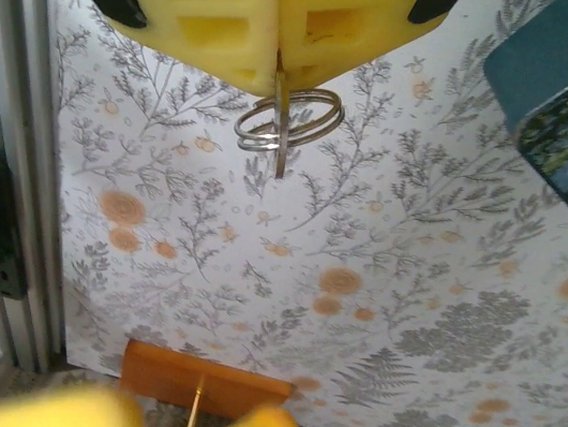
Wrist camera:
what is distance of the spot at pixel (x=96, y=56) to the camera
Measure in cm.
26.2
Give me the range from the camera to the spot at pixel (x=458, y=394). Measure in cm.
50.5
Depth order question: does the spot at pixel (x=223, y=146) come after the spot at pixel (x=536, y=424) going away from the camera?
no
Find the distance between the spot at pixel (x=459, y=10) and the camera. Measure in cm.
22.1
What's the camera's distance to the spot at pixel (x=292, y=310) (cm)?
42.4
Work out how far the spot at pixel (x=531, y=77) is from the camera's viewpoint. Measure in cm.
19.0
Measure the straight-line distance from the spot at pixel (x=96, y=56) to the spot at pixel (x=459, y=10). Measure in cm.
21.3
